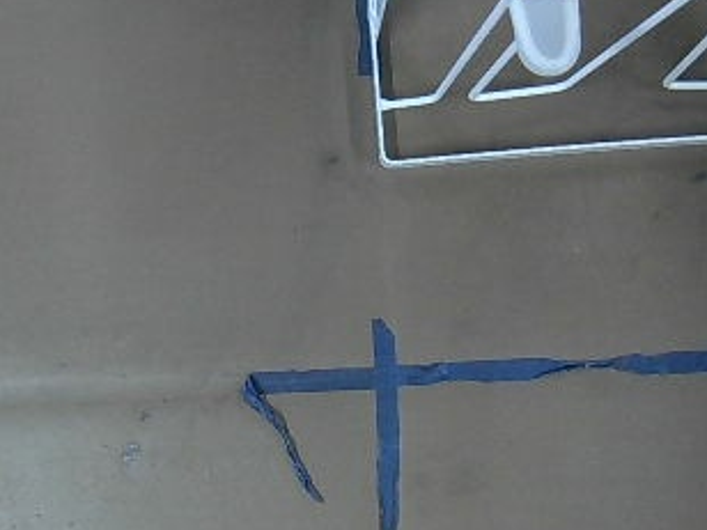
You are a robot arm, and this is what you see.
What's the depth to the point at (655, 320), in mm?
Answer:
488 mm, roughly.
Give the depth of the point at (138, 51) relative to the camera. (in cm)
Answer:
Its depth is about 48.5 cm.
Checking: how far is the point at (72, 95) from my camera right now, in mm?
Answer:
Somewhere near 482 mm.
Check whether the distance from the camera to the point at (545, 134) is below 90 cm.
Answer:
yes
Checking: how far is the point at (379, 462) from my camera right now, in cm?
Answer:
48.0 cm.
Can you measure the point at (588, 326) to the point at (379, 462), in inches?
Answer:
Approximately 4.4 in.
